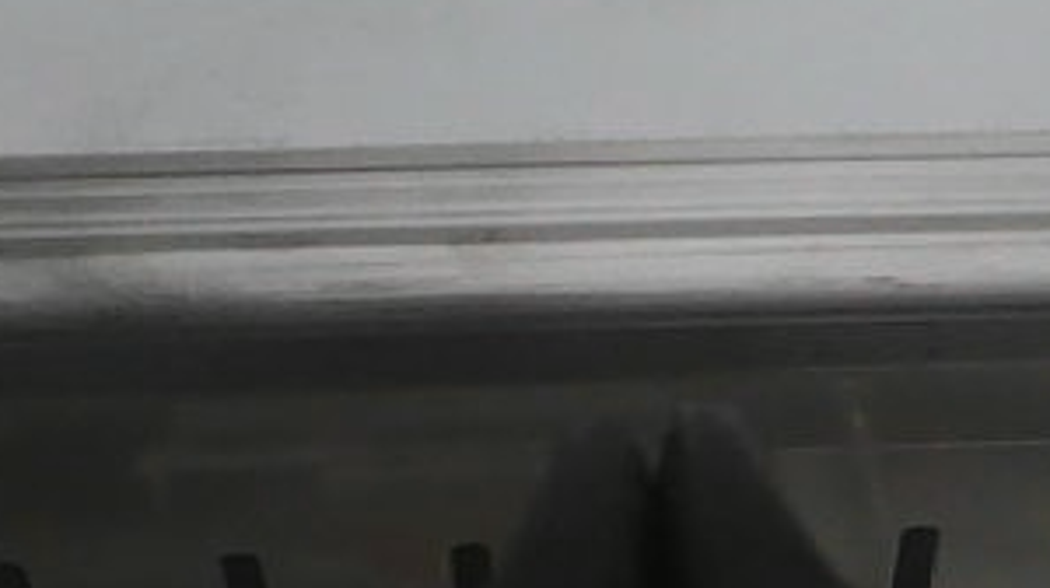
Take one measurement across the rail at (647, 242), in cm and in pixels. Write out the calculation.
Actual span ≈ 1.8 cm
Edge pixels: (645, 148), (649, 306)
Apparent span = √((649 − 645)² + (306 − 148)²) = 158 px
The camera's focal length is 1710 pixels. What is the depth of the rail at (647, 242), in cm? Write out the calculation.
Distance = focal length × actual span ÷ apparent span = 1710 × 1.8 ÷ 158 = 19.5 cm
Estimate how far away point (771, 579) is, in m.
0.090
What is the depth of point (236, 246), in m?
0.192
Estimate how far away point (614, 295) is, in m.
0.194
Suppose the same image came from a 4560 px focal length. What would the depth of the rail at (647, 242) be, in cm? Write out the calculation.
Distance = focal length × actual span ÷ apparent span = 4560 × 1.8 ÷ 158 = 51.9 cm
